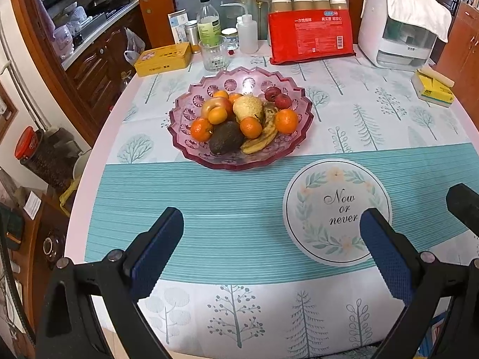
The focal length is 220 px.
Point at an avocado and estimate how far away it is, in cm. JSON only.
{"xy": [225, 137], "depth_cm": 37.6}
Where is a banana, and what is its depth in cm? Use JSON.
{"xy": [262, 141], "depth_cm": 39.6}
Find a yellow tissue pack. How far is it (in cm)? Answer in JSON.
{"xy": [434, 88], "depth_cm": 50.5}
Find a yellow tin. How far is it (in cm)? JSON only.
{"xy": [163, 59], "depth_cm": 58.3}
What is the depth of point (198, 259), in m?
0.303
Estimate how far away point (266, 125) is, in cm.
41.6
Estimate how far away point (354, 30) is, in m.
0.691
